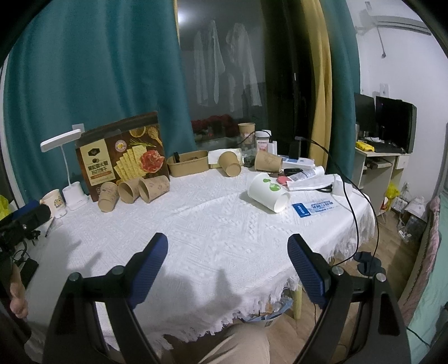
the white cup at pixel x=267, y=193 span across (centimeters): 6
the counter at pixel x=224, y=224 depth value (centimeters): 37
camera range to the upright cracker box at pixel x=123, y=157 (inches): 20
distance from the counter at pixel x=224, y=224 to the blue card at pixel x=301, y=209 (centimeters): 18
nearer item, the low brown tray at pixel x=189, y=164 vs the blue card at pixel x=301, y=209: blue card
